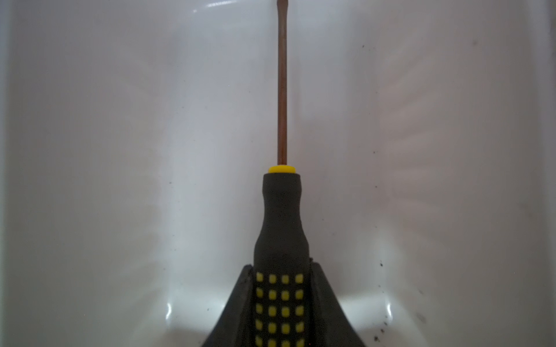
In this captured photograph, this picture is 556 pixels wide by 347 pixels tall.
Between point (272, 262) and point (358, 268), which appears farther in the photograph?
point (358, 268)

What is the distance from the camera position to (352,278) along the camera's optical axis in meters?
0.11

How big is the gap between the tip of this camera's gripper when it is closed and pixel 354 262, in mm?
49

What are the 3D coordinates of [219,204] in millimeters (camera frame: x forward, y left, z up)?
(119, 36, -20)

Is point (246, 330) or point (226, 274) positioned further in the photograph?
point (226, 274)

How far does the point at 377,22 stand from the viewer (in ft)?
0.38

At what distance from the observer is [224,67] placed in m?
0.12

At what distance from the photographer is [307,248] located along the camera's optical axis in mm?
86

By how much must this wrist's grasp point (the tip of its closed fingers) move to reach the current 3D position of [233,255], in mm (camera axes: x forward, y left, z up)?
(23, 26, 2)

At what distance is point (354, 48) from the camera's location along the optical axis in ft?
0.38

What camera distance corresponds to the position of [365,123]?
0.11 metres

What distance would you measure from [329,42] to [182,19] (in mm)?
96

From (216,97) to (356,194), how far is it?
0.334 feet

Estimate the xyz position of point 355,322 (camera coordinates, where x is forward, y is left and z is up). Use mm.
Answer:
(114, -45, -84)

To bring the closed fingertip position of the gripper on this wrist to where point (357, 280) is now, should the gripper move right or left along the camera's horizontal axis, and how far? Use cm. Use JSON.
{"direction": "right", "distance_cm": 4.7}

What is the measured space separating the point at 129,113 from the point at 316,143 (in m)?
0.12

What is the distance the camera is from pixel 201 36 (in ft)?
0.41

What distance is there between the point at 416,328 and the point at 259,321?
0.11 metres

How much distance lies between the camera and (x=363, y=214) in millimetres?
112

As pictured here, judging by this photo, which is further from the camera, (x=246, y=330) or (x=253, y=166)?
(x=253, y=166)

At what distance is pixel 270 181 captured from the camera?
0.09m

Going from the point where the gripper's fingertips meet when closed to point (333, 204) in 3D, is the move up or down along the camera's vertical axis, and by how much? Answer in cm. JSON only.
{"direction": "up", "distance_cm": 3.1}

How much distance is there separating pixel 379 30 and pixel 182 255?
0.570ft

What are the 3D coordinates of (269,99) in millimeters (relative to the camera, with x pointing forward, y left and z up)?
(121, 6, 41)

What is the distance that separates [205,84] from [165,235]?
92mm
